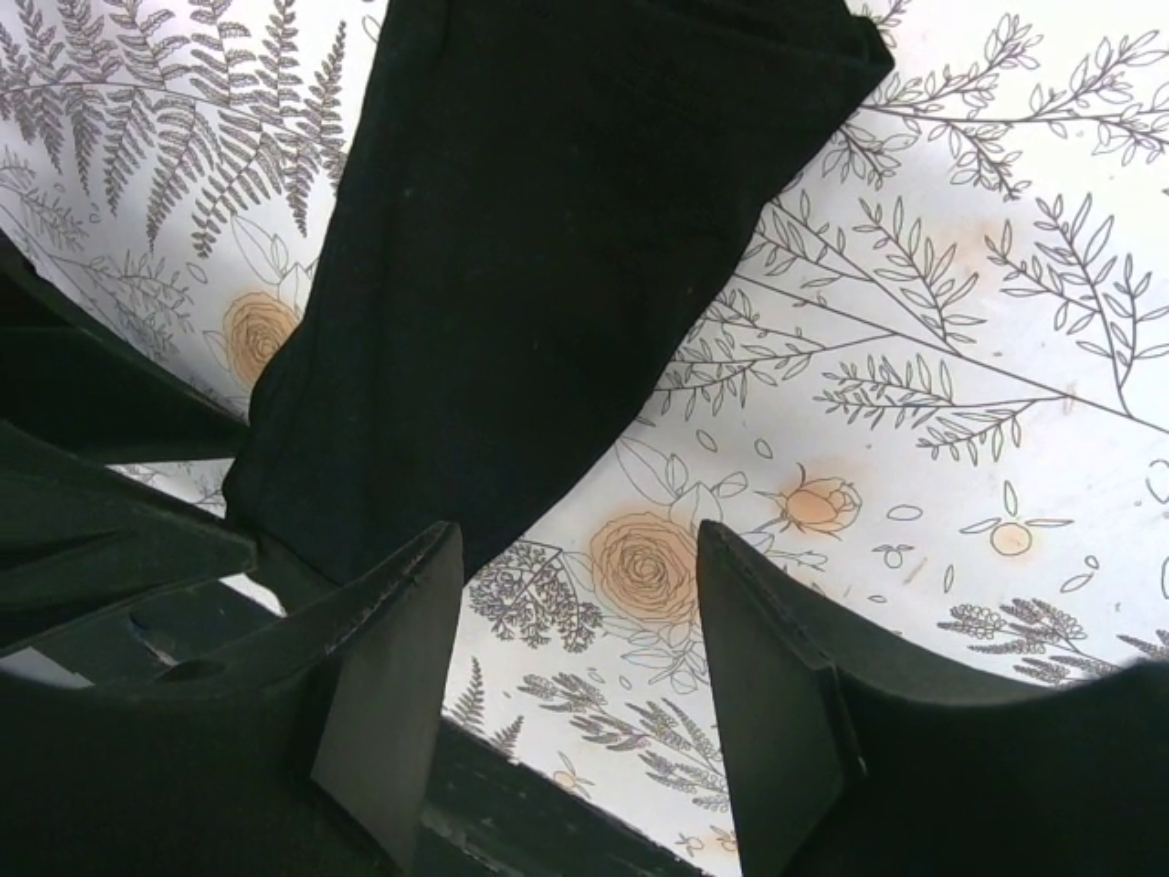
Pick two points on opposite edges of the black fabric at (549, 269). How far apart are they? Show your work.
Physical span ≈ 10.5 cm
Opposite edges: (358, 128), (668, 357)
Span in the image = √((668 - 358)² + (357 - 128)²) = 385 px
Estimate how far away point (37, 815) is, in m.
0.039
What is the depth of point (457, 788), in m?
0.294
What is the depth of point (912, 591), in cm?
19.3
